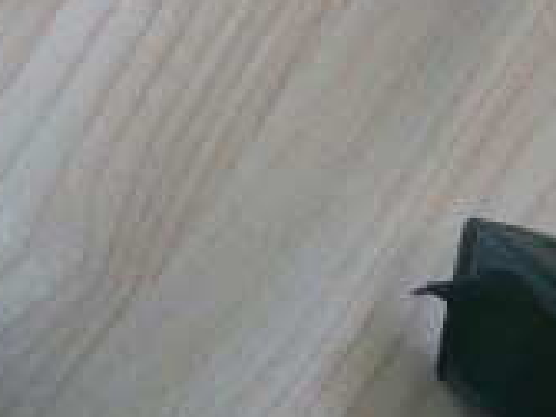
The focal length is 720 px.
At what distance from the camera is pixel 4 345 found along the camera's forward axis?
96mm

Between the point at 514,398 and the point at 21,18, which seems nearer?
the point at 514,398

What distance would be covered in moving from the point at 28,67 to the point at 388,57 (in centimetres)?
6.4

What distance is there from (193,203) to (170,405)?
3.3 centimetres

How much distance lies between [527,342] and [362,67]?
66 millimetres

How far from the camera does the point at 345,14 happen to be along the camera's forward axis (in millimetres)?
140

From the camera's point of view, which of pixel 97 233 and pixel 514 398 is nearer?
pixel 514 398

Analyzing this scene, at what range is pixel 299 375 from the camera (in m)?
0.103

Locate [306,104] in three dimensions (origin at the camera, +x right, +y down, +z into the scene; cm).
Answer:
(0.4, -1.8, 12.8)

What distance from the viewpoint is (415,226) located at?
0.393ft

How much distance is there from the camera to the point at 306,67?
0.433 ft

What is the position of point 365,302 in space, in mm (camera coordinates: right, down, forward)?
(12, 14, 111)

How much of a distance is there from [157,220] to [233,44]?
0.038 m

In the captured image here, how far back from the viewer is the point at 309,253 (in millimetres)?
113

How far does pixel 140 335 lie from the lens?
101 mm

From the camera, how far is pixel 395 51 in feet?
0.452

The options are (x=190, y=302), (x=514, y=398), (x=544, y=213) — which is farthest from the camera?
(x=544, y=213)

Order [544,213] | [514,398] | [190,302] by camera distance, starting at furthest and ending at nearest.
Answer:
[544,213] > [190,302] > [514,398]

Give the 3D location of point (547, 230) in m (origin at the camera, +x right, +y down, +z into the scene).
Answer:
(0.041, 0.004, 0.124)

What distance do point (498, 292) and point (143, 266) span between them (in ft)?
0.158

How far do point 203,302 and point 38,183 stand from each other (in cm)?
3.3

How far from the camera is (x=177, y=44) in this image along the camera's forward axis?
0.129 m

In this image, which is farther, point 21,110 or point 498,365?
point 21,110
